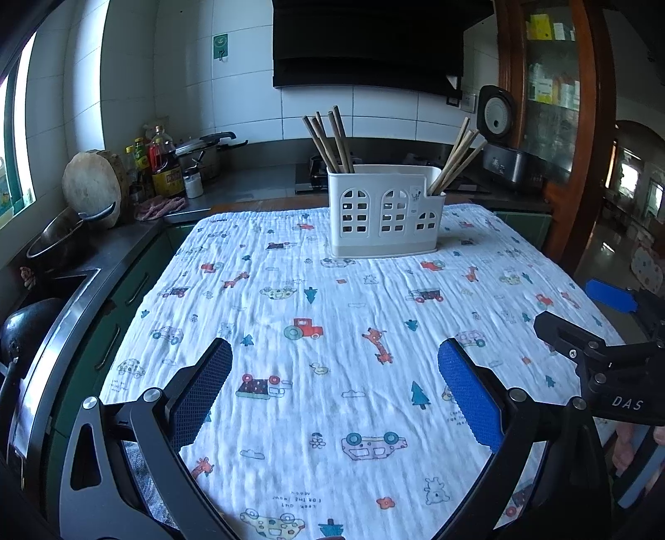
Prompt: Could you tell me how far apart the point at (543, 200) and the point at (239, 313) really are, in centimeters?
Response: Roughly 128.2 cm

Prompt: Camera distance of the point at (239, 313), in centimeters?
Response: Roughly 31.7 cm

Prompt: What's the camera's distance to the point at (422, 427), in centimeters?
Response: Roughly 19.1 cm

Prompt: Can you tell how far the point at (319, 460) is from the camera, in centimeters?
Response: Roughly 17.0 cm

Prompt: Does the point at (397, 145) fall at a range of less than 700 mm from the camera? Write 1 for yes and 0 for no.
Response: 0

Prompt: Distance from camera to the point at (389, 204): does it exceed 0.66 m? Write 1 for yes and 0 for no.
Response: 0

